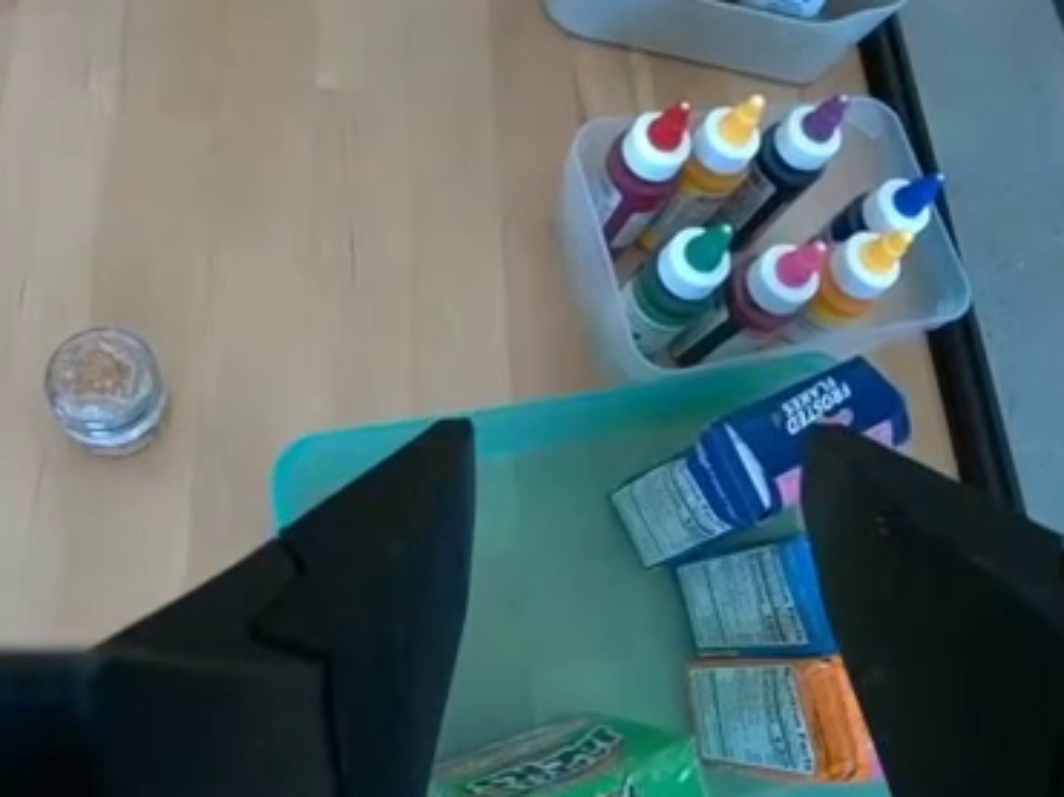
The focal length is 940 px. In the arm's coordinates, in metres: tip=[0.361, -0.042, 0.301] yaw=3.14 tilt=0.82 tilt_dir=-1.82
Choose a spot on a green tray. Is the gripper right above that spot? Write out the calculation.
Green tray: pixel (576, 622)
Going straight down, the gripper lands at: (397, 657)
Error right in the image ~ 0.077 m
Error up in the image ~ 0.016 m
Image right, in the arm's axes = (cos(yaw), sin(yaw)) = (cos(3.14), sin(3.14)) = (-1.000, 0.002)
Image up, in the arm's axes = (-sin(yaw), cos(yaw)) = (-0.002, -1.000)
Move = error right * image right + error up * image up = 0.077 * (-1.000, 0.002) + 0.016 * (-0.002, -1.000) = (-0.077, -0.016) m
Target = tip + move = (0.361, -0.042) + (-0.077, -0.016) = (0.284, -0.058) m
Distance to move = sqrt((-0.077)**2 + (-0.016)**2) = 0.079 m
Lined up (within 0.02 m)? 0.079 >= 0.02, so no
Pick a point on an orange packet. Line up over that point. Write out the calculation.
Orange packet: pixel (780, 726)
Going straight down, the gripper lands at: (397, 657)
Error right in the image ~ 0.128 m
Error up in the image ~ -0.027 m
Image right, in the arm's axes = (cos(yaw), sin(yaw)) = (cos(3.14), sin(3.14)) = (-1.000, 0.002)
Image up, in the arm's axes = (-sin(yaw), cos(yaw)) = (-0.002, -1.000)
Move = error right * image right + error up * image up = 0.128 * (-1.000, 0.002) + (-0.027) * (-0.002, -1.000) = (-0.128, 0.027) m
Target = tip + move = (0.361, -0.042) + (-0.128, 0.027) = (0.233, -0.015) m
Distance to move = sqrt((-0.128)**2 + 0.027**2) = 0.131 m
Already lined up (within 0.02 m)? 0.131 >= 0.02, so no
